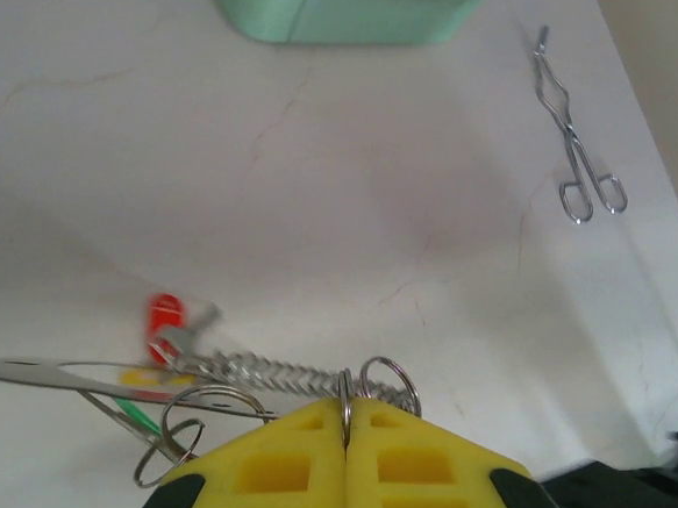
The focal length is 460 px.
Does the gap between the lens and the spot at (662, 227) exceed 30 inches?
(A) Yes
(B) No
Answer: (B) No
Does the gap between the lens and the green case at (351, 4) exceed 9 inches?
(A) No
(B) Yes
Answer: (B) Yes
Does the gap between the lens and the keys at (159, 323) exceed 30 inches?
(A) No
(B) Yes
Answer: (A) No
Does the gap between the lens and the spot at (202, 243) exceed 6 inches?
(A) No
(B) Yes
Answer: (B) Yes
